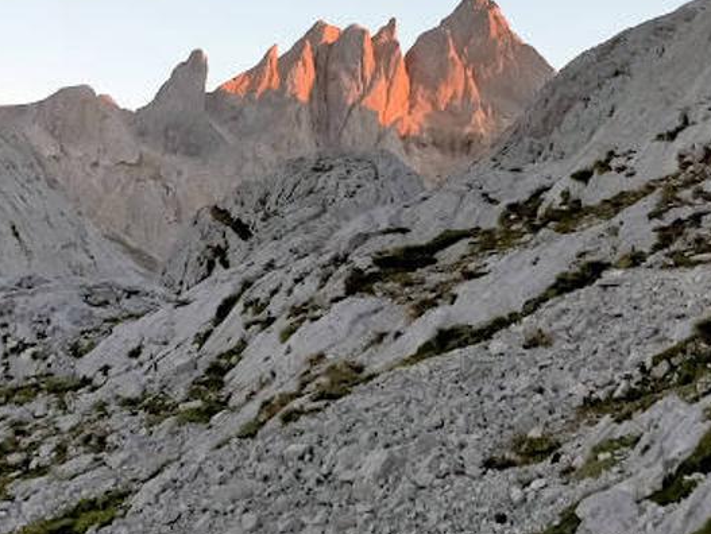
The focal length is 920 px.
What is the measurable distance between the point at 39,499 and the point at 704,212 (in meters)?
26.5

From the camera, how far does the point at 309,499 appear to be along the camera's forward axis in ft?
78.5

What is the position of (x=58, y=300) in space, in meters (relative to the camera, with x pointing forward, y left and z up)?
(59.27, 18.79, -1.88)

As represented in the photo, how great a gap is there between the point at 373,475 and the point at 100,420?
18578mm

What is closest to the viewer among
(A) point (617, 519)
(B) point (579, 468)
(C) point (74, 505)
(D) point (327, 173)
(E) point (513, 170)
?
(A) point (617, 519)

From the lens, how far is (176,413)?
1468 inches

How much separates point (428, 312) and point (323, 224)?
32158 mm

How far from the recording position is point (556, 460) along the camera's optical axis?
2185cm

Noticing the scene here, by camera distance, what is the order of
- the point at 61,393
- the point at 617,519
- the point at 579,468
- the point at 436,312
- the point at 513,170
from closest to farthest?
the point at 617,519 → the point at 579,468 → the point at 436,312 → the point at 61,393 → the point at 513,170

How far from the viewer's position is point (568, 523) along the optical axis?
1825cm

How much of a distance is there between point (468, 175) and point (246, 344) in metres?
22.5

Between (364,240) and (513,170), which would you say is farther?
(513,170)

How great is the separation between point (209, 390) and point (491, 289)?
42.0 ft

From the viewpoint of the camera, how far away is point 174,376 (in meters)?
42.5

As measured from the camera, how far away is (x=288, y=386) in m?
34.3

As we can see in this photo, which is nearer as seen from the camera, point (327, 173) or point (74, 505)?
point (74, 505)

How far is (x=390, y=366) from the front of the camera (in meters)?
33.1

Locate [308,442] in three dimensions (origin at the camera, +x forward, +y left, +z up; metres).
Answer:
(26.99, 1.32, -4.86)

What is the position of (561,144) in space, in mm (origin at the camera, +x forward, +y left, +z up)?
(62222, -14236, 8489)

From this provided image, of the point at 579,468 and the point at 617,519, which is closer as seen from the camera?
the point at 617,519

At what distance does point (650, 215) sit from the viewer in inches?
1508

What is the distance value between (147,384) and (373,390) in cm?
1593

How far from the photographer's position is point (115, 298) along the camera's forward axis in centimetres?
6344
